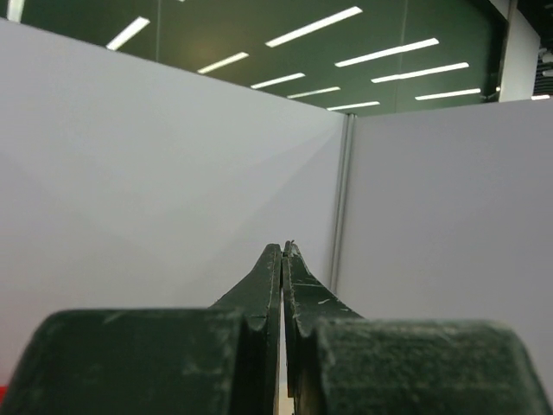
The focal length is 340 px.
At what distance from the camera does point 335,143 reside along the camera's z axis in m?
1.169

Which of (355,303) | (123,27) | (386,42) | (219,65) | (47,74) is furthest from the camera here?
(386,42)

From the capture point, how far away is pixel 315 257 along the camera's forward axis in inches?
47.06

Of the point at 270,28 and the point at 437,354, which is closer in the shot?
the point at 437,354

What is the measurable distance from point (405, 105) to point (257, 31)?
1.649 meters

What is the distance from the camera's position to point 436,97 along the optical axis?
3.425m

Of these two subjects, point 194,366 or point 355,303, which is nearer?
point 194,366

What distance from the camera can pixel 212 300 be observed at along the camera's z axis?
0.953 m

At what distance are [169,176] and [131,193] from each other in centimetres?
9.7

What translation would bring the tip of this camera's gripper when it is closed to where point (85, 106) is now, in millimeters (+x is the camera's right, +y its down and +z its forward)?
(-405, -228, 541)

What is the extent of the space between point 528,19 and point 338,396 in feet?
17.188

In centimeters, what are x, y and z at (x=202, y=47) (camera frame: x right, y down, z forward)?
(-46.8, -95.8, 200.6)

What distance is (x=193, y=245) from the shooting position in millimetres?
891

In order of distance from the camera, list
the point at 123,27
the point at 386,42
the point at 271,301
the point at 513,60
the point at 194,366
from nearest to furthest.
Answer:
1. the point at 194,366
2. the point at 271,301
3. the point at 123,27
4. the point at 386,42
5. the point at 513,60

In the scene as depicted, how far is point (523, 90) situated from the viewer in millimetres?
3943

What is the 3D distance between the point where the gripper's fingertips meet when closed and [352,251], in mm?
1085

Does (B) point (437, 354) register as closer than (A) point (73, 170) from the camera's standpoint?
Yes

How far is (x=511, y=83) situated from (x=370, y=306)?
3.902 metres

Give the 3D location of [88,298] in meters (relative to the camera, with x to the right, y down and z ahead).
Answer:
(-0.432, 0.203, 0.751)

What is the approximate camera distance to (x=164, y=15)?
1.838m

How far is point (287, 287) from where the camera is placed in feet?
0.314

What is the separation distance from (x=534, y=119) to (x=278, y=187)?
67.3cm

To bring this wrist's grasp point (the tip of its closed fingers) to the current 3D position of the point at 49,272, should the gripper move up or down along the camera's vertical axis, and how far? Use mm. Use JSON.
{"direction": "down", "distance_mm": 116}

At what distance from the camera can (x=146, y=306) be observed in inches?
32.92

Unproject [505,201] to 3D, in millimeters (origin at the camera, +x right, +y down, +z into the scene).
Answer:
(558, -16, 832)

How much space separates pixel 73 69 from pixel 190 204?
0.382 metres

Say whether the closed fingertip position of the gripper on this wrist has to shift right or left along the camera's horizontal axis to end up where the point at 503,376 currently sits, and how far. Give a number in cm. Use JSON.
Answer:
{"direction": "right", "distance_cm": 1.9}
